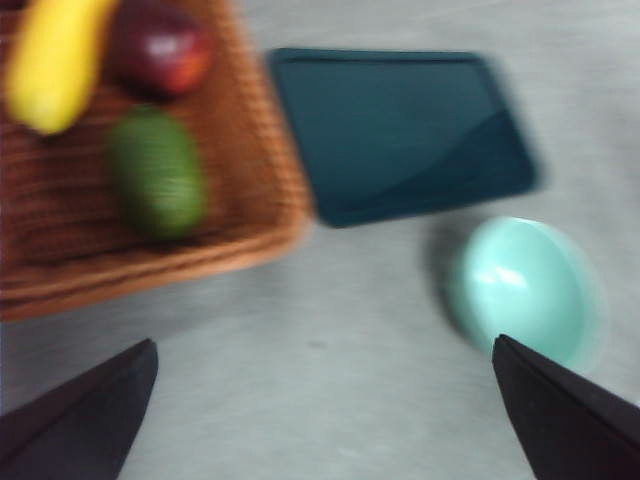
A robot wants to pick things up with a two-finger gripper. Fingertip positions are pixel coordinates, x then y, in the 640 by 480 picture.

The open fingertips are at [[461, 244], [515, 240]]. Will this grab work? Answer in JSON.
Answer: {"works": false, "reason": "too_narrow"}

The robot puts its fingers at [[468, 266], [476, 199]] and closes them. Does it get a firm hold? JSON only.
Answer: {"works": false, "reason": "finger_hits_object"}

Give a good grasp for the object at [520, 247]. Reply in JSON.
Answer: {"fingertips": [[499, 280], [506, 214]]}

